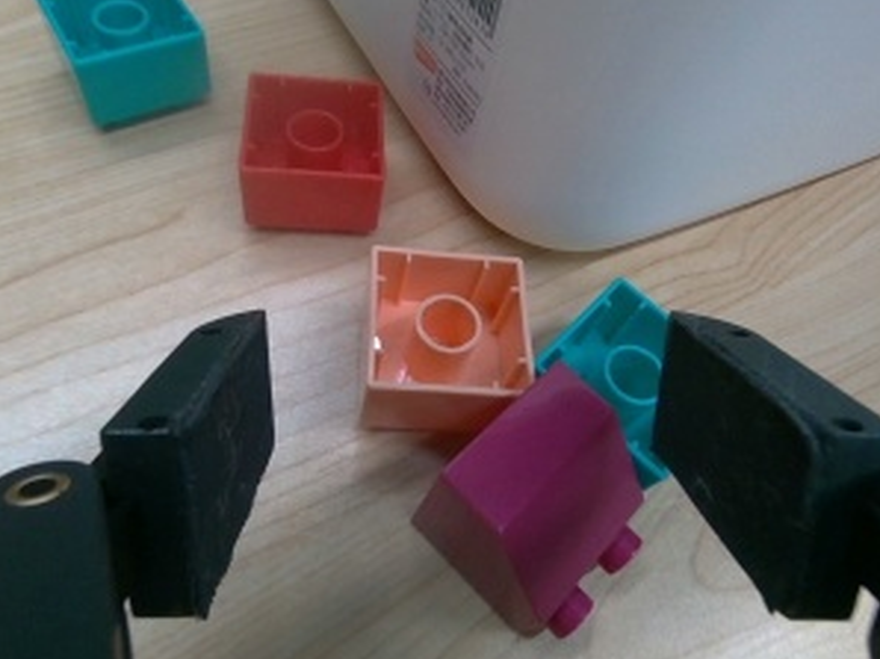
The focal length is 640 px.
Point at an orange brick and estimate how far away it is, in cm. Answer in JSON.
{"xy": [447, 335], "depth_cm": 13.2}
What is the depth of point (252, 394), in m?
0.09
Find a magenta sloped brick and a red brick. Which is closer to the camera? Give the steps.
Magenta sloped brick: pixel (533, 492), depth ~ 10.2 cm
Red brick: pixel (314, 152), depth ~ 14.4 cm
Depths: 10.2 < 14.4
Closer: magenta sloped brick
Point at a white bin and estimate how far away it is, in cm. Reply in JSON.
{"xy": [722, 87], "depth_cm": 11.1}
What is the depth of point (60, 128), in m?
0.16
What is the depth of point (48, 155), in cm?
15.9
